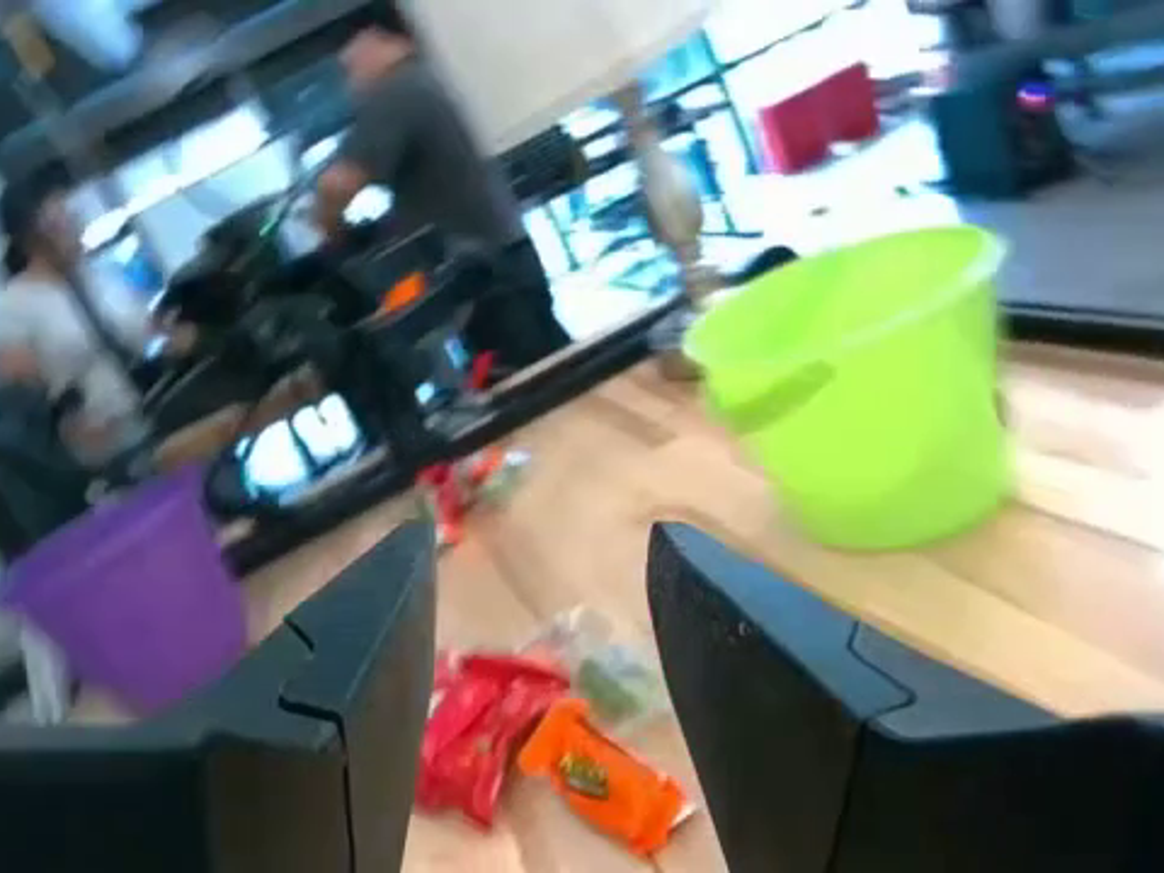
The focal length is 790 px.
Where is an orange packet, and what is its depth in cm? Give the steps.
Location: (619, 791)
Endpoints: (579, 813), (626, 751)
Size in pixels = sqrt((626 - 579)^2 + (813 - 751)^2) = 78 px
Actual size ≈ 3.0 cm
Distance = focal length * actual size / size in pixels = 790 * 3.0 / 78 = 30.4 cm
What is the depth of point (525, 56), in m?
0.553
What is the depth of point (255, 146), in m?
3.552
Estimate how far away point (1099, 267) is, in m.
2.380
